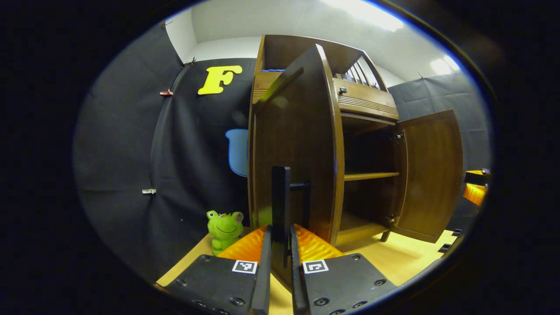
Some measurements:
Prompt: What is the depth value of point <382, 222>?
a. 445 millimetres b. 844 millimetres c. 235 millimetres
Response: a.

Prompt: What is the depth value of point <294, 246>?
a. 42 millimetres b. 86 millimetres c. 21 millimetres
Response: b.

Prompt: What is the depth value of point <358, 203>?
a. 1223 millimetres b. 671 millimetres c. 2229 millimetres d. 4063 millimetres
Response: b.

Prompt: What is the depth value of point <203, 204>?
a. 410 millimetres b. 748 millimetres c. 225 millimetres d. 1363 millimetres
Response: b.

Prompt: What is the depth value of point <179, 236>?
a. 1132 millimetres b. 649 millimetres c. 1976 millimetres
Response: b.

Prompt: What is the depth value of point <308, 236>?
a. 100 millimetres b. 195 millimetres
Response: a.

